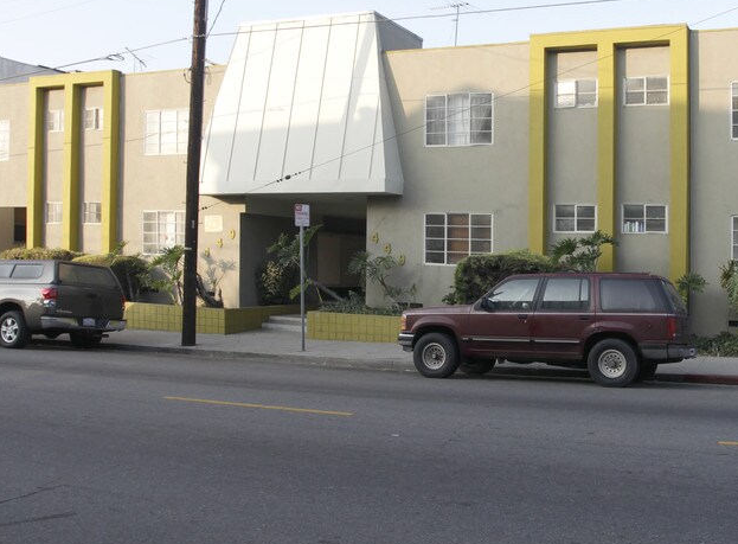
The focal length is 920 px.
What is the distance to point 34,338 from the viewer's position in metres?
21.7

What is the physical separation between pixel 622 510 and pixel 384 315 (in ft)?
46.6

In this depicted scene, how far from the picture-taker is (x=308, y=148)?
71.5ft

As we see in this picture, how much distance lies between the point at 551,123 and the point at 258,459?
45.5 feet

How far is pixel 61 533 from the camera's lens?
6.24 meters

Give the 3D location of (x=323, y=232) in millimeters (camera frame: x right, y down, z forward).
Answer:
(-1372, -1210, 28370)

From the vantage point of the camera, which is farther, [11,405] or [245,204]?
[245,204]

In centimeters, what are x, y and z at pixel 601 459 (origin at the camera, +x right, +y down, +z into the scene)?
(207, 166, 816)

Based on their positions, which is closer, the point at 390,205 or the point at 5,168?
the point at 390,205

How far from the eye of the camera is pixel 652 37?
1901 cm

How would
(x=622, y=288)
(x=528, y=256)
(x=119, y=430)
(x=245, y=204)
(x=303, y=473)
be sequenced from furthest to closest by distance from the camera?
1. (x=245, y=204)
2. (x=528, y=256)
3. (x=622, y=288)
4. (x=119, y=430)
5. (x=303, y=473)

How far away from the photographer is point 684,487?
7092 millimetres

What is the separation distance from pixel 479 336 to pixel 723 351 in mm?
5698

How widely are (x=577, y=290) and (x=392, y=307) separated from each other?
7727mm

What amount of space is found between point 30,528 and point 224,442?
2.74 metres

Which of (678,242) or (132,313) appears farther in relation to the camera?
(132,313)

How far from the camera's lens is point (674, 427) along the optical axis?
32.1ft

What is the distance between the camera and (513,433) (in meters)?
9.46

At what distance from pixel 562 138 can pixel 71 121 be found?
45.9 feet

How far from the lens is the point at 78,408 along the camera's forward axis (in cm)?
1113

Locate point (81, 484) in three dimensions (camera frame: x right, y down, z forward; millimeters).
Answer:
(-2271, 1673, 7515)

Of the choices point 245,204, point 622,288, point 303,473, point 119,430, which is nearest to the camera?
point 303,473

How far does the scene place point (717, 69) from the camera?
18.8 m
